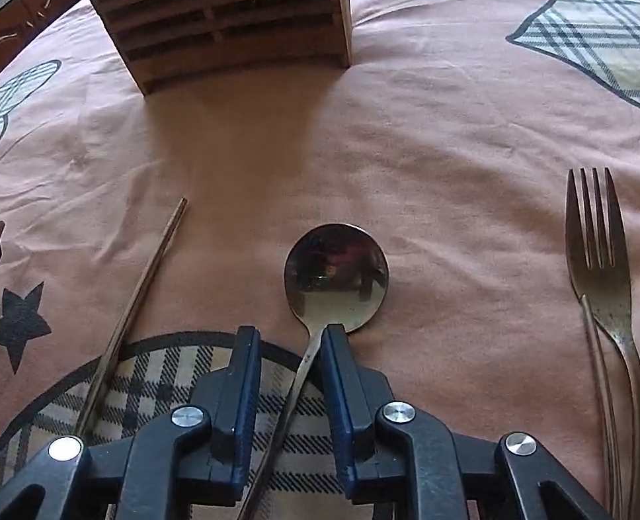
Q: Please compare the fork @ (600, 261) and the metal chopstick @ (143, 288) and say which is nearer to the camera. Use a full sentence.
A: Of the metal chopstick @ (143, 288) and the fork @ (600, 261), the one nearer the lens is the fork.
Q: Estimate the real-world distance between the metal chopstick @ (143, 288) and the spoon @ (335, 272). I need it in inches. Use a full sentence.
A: The estimated distance from the spoon @ (335, 272) to the metal chopstick @ (143, 288) is 3.0 in.
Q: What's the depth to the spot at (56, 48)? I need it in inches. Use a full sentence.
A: Judging by eye, the spot at (56, 48) is 14.0 in from the camera.
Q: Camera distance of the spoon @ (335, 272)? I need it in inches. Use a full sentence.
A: The image puts the spoon @ (335, 272) at a depth of 5.4 in.
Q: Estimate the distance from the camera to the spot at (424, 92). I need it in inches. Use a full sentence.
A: The range from the camera to the spot at (424, 92) is 7.5 in.
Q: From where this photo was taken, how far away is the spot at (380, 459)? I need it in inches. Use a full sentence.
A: The depth of the spot at (380, 459) is 3.0 in.
